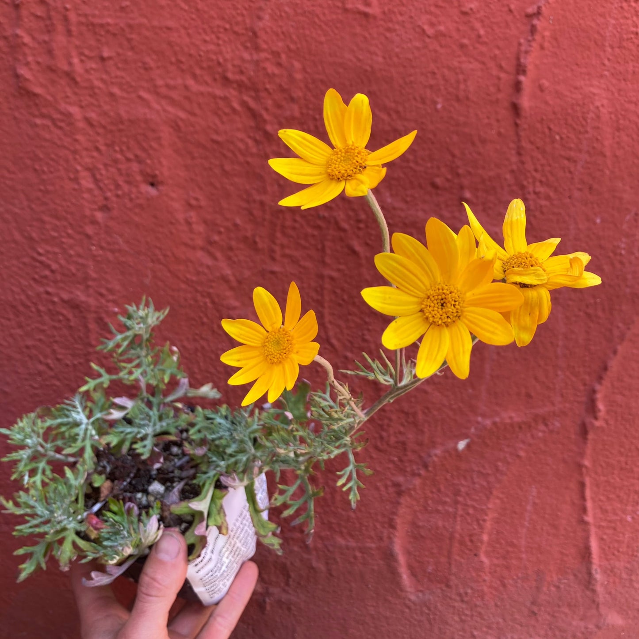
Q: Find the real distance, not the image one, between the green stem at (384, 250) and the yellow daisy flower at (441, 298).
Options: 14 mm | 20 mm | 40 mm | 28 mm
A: 40 mm
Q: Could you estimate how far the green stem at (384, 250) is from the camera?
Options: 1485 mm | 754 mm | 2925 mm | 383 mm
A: 383 mm
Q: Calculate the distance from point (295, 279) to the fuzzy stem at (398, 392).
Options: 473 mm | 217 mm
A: 217 mm
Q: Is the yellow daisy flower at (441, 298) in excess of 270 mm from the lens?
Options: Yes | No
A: Yes
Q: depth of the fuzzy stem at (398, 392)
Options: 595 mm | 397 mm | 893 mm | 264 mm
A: 397 mm
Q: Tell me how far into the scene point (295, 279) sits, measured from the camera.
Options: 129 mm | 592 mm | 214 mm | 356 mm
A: 592 mm
